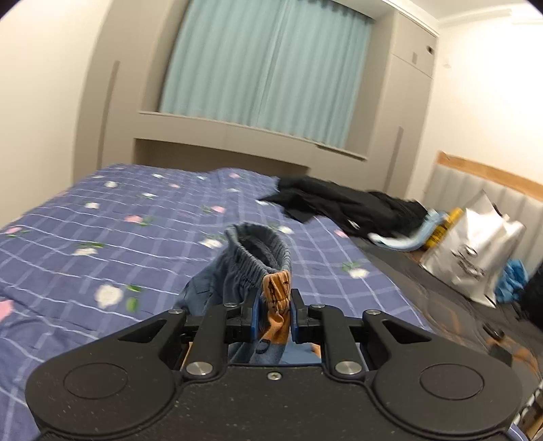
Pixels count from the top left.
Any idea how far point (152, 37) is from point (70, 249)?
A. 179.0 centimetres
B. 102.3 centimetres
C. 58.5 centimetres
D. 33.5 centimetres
A
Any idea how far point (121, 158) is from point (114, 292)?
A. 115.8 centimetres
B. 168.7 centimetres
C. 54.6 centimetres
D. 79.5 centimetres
B
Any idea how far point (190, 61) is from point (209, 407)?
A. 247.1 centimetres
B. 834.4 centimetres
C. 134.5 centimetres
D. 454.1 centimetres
A
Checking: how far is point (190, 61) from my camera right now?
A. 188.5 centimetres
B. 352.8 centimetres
A
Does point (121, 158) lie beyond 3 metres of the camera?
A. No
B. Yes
A
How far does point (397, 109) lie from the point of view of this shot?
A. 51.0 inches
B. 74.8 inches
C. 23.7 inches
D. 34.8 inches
B
